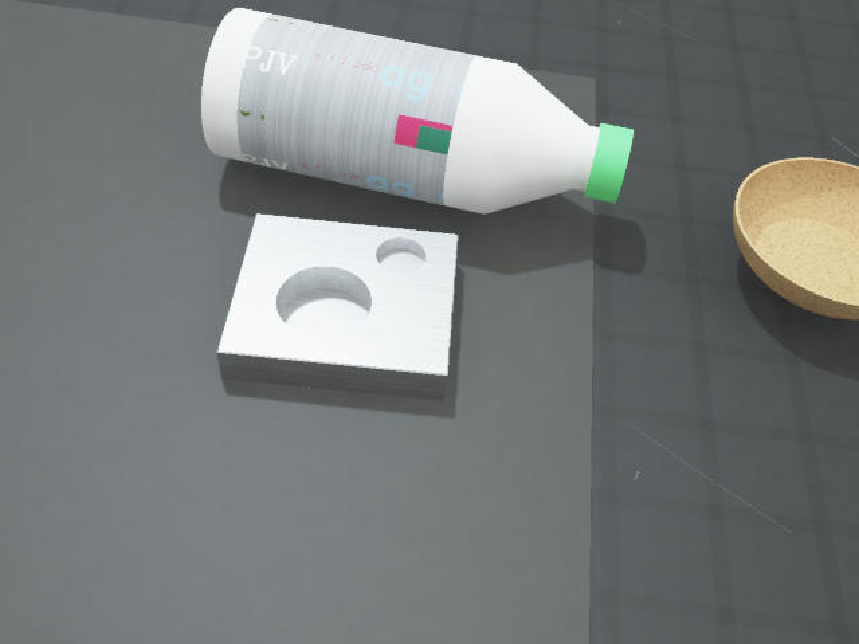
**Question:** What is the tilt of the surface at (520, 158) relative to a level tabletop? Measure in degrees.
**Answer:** 67 degrees.

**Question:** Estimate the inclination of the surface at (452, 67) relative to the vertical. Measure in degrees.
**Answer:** 88 degrees.

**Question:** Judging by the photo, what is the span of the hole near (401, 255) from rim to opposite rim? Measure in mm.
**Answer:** 19 mm.

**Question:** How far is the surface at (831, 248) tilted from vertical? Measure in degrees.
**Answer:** 90 degrees.

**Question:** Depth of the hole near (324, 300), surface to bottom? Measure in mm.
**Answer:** 12 mm.

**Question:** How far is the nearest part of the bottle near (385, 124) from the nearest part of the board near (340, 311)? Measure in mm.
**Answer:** 15 mm.

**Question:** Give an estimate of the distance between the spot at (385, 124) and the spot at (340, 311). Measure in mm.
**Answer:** 74 mm.

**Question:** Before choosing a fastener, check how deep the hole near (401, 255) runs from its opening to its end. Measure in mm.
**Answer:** 6 mm.

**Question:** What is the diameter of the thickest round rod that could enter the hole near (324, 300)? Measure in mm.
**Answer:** 35 mm.

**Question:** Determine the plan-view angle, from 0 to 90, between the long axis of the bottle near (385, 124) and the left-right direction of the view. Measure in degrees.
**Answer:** 14 degrees.

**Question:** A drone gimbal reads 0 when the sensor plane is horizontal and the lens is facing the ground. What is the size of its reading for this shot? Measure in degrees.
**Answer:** 40 degrees.

